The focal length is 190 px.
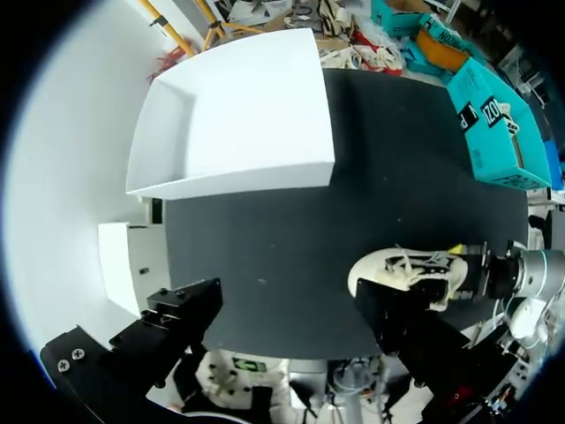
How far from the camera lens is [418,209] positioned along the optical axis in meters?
0.308

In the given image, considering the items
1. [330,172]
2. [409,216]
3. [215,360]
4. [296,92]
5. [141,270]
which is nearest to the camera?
[330,172]

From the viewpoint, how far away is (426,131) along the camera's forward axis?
0.993 ft

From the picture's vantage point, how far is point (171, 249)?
39.5cm

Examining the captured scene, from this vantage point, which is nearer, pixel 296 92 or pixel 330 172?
pixel 330 172

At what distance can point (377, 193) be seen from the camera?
324 millimetres

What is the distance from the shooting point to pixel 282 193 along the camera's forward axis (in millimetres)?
352

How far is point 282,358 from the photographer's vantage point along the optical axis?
0.347 metres

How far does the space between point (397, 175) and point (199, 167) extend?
0.428m

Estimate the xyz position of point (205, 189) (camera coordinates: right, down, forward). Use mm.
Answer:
(-147, -49, 310)

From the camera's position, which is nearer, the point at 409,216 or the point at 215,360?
the point at 409,216

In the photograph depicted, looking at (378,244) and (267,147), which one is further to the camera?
(267,147)

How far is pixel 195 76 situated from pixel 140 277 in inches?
34.96

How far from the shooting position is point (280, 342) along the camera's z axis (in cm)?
34.8

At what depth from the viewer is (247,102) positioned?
1.210ft

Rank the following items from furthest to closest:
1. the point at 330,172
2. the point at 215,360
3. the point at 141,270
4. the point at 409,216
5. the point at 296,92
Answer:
the point at 215,360
the point at 141,270
the point at 296,92
the point at 409,216
the point at 330,172

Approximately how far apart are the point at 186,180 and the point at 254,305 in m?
0.277

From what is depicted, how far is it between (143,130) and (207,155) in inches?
6.82

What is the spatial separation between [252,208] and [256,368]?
57.73 inches

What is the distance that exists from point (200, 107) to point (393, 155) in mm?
477

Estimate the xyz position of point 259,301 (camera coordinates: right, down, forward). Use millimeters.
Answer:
(-57, 176, 356)

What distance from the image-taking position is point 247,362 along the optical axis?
1.134 meters

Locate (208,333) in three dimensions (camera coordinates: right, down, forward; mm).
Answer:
(-201, 298, 378)
